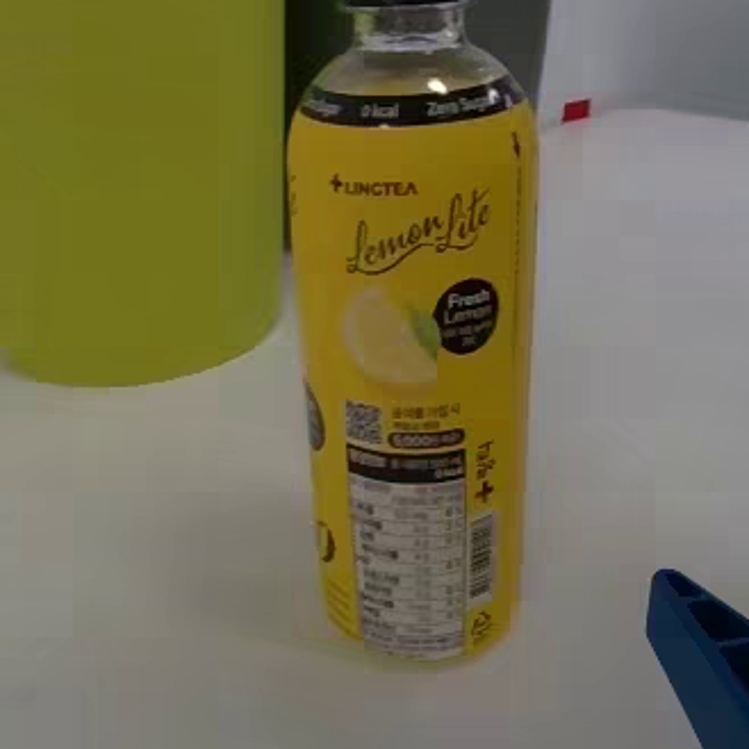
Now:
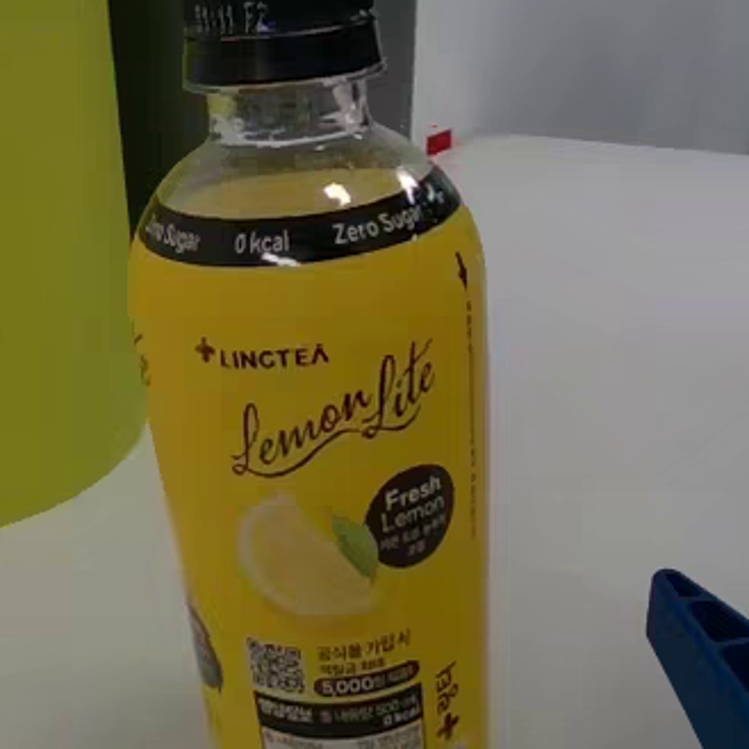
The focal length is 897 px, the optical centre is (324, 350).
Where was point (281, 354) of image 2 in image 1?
[385, 185]
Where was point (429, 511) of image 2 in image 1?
[479, 314]
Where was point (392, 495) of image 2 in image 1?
[453, 297]
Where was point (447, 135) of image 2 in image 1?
[586, 103]
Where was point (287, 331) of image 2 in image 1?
[391, 170]
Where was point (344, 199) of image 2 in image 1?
[439, 87]
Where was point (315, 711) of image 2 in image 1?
[387, 459]
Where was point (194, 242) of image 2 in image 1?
[336, 110]
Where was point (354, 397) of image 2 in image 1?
[431, 220]
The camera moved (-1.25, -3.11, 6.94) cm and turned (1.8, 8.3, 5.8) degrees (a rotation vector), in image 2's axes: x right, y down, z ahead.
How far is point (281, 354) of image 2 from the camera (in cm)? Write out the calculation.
Match in image 1: (385, 185)
Lens distortion: small
Without the rotation = (385, 185) rotated by (-1.8, -8.3, -5.8) degrees = (240, 215)
Parallax in y = 215 − 354 = -139 px
Pixels from centre = 215 − 350 = -135 px
Depth = (focal length × move down − pixels from centre × move ahead) / parallax = (897 × (-3.11) − (-135) × 6.94) / (-139) = (-2789.67 − (-936.9)) / (-139) = -1852.77 / (-139) = 13.3 cm
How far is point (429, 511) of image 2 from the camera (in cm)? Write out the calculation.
Match in image 1: (479, 314)
Lens distortion: small
Without the rotation = (479, 314) rotated by (-1.8, -8.3, -5.8) degrees = (345, 334)
Parallax in y = 334 − 511 = -177 px
Pixels from centre = 334 − 350 = -16 px
Depth = (focal length × move down − pixels from centre × move ahead) / parallax = (897 × (-3.11) − (-16) × 6.94) / (-177) = (-2789.67 − (-111.04)) / (-177) = -2678.63 / (-177) = 15.1 cm
